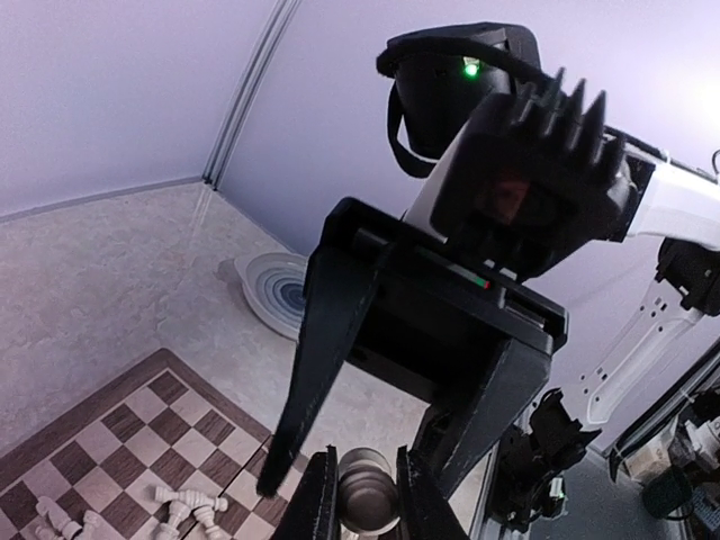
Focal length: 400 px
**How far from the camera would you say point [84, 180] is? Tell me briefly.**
20 inches.

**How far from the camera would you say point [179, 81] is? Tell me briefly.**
22 inches.

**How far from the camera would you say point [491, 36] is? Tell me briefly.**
6 inches.

